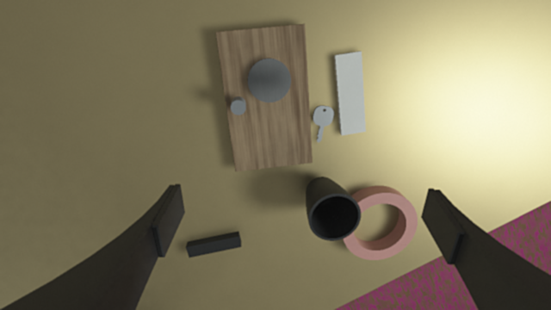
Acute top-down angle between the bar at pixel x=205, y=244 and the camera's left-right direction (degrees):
10
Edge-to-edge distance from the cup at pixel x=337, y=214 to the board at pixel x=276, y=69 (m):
0.026
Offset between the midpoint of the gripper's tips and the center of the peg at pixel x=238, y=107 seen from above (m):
0.032
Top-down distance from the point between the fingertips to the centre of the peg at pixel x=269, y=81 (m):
0.022
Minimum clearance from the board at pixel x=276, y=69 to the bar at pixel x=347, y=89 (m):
0.036
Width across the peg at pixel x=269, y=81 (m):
0.050
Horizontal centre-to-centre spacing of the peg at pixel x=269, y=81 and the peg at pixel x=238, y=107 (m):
0.045
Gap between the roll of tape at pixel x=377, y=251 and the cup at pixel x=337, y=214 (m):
0.014
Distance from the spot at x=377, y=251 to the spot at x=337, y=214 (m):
0.095
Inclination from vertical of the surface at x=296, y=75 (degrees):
90
